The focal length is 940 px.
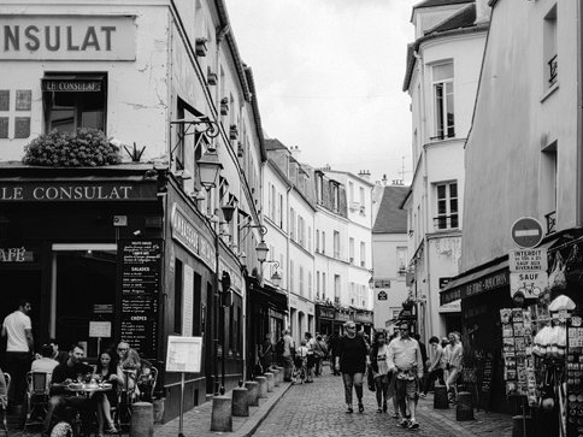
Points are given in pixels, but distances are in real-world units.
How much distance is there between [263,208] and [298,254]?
1107cm

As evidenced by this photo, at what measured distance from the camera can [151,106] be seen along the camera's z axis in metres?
16.3

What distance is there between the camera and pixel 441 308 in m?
31.0

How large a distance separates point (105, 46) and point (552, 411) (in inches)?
402

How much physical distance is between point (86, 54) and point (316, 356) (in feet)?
80.6

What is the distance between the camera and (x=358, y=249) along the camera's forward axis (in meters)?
67.7

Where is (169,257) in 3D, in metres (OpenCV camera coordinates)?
(-2.12, 0.67, 16.25)

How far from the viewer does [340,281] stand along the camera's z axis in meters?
64.6

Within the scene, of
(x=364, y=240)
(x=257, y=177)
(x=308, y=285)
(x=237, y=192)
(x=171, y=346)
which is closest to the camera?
(x=171, y=346)

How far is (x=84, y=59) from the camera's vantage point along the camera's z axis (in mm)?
16452

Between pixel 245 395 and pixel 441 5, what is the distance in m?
20.6

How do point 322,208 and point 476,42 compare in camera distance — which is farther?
point 322,208

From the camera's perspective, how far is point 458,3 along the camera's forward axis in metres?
33.7

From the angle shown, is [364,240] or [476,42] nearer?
[476,42]

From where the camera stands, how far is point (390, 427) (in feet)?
53.3

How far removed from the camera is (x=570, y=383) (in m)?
9.49

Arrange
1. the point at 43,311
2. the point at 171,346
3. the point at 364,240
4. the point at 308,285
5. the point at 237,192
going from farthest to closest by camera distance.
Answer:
the point at 364,240
the point at 308,285
the point at 237,192
the point at 43,311
the point at 171,346

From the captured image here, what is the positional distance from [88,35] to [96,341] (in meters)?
5.33

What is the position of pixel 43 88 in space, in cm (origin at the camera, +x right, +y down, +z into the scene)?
(-431, -226, 1635)

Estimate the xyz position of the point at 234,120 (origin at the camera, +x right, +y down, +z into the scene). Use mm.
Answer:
(-1764, -3007, 28976)

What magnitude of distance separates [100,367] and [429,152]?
20.5 m

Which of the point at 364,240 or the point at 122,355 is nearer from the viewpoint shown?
the point at 122,355

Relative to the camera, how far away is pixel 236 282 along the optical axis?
1168 inches
